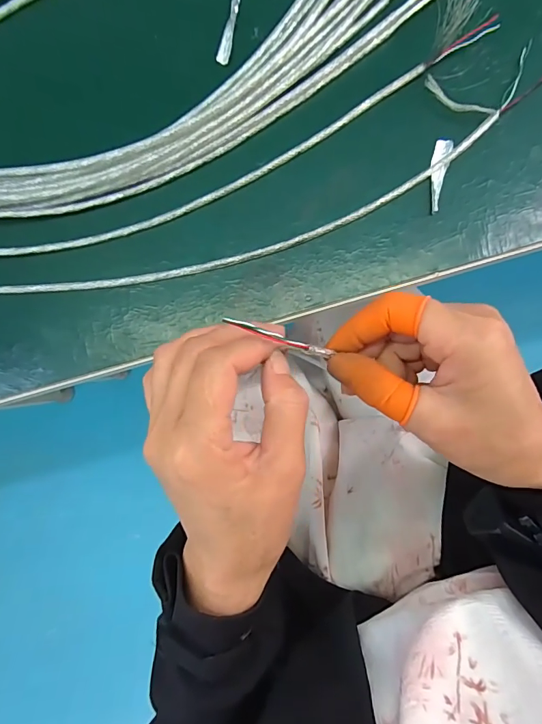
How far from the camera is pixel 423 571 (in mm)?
322

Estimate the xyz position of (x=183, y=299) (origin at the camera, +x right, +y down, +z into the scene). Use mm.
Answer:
(-57, -41, 271)

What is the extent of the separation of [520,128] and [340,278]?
0.142m

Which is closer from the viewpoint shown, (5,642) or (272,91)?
(272,91)

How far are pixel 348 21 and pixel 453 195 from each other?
4.93 inches

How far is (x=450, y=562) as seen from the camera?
1.022ft

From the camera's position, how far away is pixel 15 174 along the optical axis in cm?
26.4

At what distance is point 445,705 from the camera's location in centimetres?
17.9

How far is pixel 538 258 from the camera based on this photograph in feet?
3.464

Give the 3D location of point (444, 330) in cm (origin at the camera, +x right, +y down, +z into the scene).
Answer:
(7.5, -1.3, 17.5)

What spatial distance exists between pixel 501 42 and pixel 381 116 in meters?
0.087

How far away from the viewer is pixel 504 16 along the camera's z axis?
256 millimetres

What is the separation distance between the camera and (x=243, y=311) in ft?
0.878

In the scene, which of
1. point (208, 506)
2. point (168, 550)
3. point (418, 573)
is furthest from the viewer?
point (418, 573)

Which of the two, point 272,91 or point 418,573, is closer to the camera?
point 272,91

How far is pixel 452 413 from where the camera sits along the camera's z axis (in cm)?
18.1

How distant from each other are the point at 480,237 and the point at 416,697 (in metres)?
0.247

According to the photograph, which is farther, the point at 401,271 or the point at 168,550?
the point at 401,271

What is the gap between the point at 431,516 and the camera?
0.339 meters

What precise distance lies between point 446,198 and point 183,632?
0.961 ft

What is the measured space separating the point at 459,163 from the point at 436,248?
53 millimetres

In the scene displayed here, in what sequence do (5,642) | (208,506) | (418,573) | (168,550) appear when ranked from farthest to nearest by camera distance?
(5,642) → (418,573) → (168,550) → (208,506)

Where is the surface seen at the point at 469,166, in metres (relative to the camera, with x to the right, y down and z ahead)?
(0.123, -0.121, 0.252)
